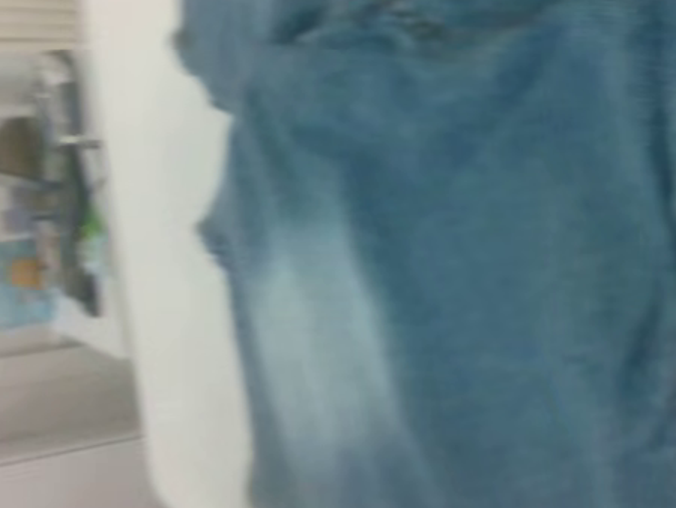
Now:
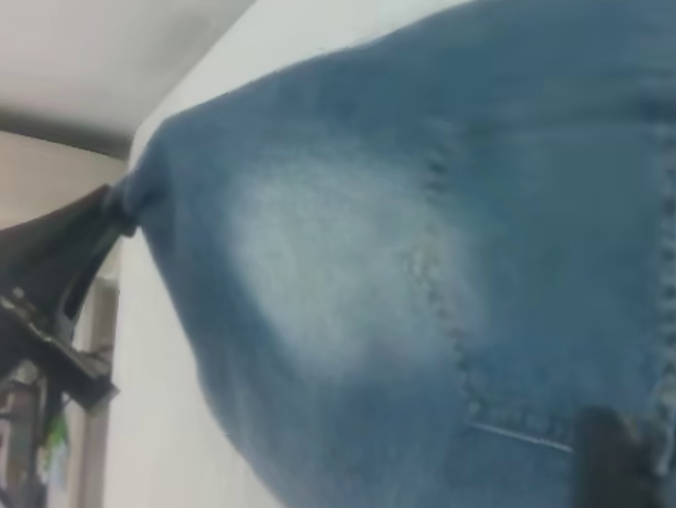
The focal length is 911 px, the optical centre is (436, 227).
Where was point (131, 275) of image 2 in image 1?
[99, 34]
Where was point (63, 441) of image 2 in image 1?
[99, 230]
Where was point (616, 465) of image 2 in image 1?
on the gripper
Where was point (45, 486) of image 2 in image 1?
[93, 276]
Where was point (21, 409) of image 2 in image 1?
[59, 207]
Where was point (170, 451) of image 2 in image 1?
[166, 210]
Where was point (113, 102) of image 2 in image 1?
out of view
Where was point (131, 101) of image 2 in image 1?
out of view
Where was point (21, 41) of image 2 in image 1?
out of view
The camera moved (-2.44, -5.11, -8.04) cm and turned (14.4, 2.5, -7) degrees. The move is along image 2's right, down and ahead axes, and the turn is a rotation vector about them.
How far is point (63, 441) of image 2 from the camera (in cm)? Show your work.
Same point in image 1: (99, 230)
Lens distortion: small
Corrected for the turn = (99, 230) rotated by (-14.4, -2.5, 7) degrees = (31, 419)
Shift in x = 31 − 63 = -32 px
Pixels from centre = 31 − 436 = -405 px
Depth = (focal length × move right − pixels from centre × move ahead) ÷ shift = (911 × (-2.44) − (-405) × (-8.04)) ÷ (-32) = (-2222.84 − 3256.2) ÷ (-32) = -5479.04 ÷ (-32) = 171.2 cm
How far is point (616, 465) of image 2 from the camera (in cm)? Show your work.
Same point in image 1: it moves with the camera, so can't triangulate
Depth by eye ≈ 10.6 cm
